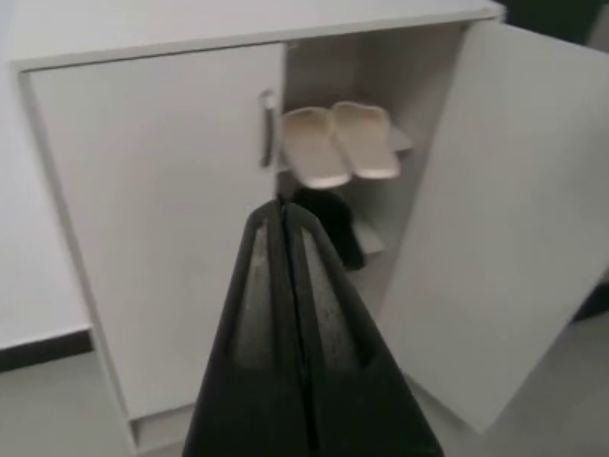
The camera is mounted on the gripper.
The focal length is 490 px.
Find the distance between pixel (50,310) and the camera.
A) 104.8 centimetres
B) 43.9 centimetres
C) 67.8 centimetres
A) 104.8 centimetres
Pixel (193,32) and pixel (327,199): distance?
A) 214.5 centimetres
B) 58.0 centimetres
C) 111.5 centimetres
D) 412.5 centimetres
B) 58.0 centimetres
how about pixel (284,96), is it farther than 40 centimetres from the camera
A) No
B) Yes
B) Yes
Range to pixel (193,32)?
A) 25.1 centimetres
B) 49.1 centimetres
B) 49.1 centimetres
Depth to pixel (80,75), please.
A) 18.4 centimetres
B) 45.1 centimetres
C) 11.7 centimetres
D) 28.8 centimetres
B) 45.1 centimetres
